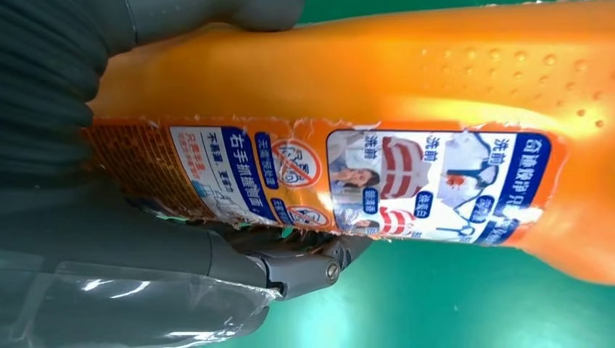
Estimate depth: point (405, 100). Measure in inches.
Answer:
3.2 inches
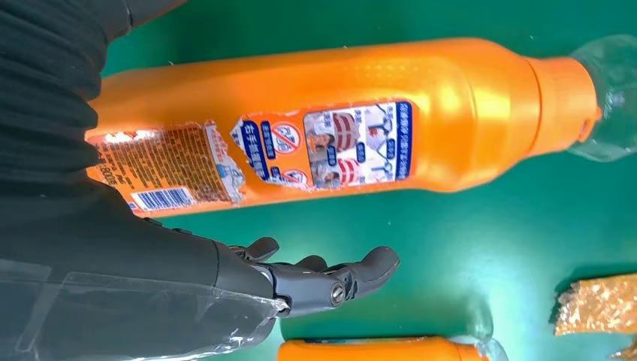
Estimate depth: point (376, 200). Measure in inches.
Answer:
11.4 inches
